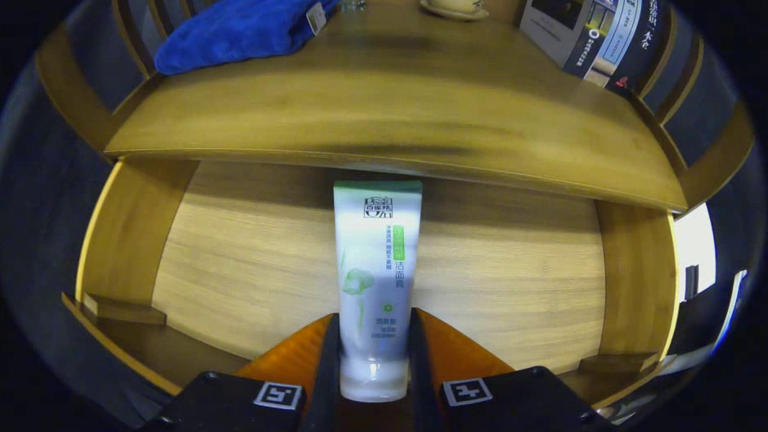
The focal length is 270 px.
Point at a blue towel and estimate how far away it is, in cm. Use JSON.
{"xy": [253, 25], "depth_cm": 15.2}
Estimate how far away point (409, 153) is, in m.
0.140
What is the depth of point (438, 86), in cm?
16.9
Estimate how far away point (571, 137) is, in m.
0.147
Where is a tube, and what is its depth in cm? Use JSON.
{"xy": [376, 205], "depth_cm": 12.3}
